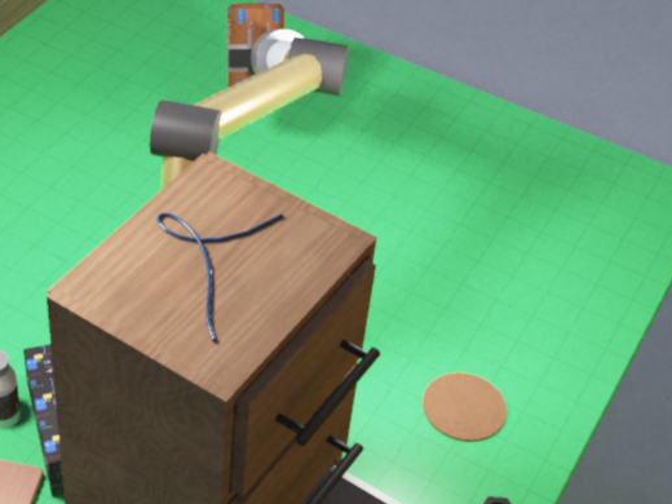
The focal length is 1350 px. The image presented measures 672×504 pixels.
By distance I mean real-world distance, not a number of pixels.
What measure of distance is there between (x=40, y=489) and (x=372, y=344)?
1.491ft

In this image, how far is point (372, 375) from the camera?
5.511ft

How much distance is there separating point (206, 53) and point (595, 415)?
84.9 cm

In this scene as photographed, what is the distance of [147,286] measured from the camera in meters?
1.15

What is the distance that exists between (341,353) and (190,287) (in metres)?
0.17

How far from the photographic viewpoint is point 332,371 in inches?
48.91

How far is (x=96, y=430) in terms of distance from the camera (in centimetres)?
122.2

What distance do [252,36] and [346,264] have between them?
2.280 feet

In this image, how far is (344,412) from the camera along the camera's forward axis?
134.0 centimetres

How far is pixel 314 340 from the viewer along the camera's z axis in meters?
1.16

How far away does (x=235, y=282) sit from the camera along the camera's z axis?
1.16m

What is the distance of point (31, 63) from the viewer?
2046 millimetres

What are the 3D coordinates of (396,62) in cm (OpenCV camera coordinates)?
(9.5, -29.9, 212.8)

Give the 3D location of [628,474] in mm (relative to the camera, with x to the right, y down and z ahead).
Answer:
(546, 416, 2538)
